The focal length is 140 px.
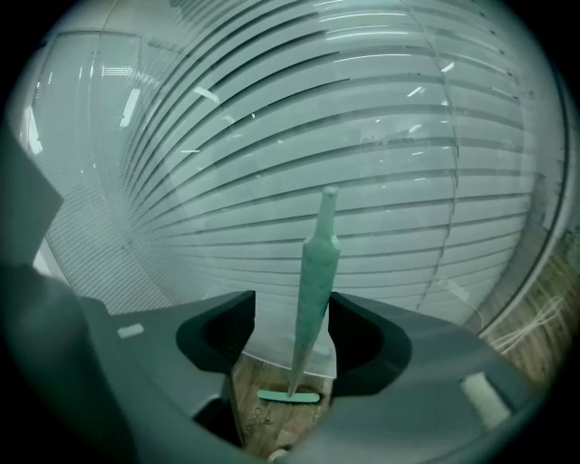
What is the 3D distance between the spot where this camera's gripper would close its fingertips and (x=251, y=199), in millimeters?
88

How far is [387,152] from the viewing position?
0.252 feet

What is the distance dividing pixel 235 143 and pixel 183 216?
0.143 metres

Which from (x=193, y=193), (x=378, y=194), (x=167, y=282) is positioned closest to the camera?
(x=378, y=194)

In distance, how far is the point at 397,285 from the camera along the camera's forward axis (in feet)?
0.405

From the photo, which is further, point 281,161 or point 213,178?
point 213,178

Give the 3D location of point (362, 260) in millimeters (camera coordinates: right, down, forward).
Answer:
(72, 32, 122)

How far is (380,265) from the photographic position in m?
0.119

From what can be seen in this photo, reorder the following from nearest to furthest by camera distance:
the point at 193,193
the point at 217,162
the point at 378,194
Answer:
the point at 378,194, the point at 217,162, the point at 193,193

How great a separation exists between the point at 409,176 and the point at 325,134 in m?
0.069

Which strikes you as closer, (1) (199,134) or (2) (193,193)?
(1) (199,134)

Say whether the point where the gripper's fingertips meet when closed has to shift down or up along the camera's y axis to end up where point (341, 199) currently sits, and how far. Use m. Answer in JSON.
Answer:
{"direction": "up", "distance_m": 0.075}

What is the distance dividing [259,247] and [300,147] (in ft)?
0.367

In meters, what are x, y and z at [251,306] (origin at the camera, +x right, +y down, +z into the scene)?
(-0.026, 0.054, 0.084)

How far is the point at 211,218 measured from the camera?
157 mm

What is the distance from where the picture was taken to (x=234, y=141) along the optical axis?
0.343 ft

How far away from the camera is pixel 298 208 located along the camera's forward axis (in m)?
0.118

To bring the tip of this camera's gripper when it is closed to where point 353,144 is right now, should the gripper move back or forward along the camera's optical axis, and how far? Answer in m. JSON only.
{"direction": "back", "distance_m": 0.025}

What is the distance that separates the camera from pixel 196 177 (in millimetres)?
135

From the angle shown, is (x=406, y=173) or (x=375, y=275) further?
(x=375, y=275)

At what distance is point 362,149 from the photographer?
82 millimetres

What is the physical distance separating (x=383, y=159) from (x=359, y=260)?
0.303 ft

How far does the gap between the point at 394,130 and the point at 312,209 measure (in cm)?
8.7

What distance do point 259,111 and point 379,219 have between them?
13.0 cm

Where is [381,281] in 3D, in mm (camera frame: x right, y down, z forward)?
(101, 59, 127)

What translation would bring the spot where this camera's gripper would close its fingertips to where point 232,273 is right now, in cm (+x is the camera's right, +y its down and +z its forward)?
(-8.3, 1.9, 9.5)

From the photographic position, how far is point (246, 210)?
0.444 ft
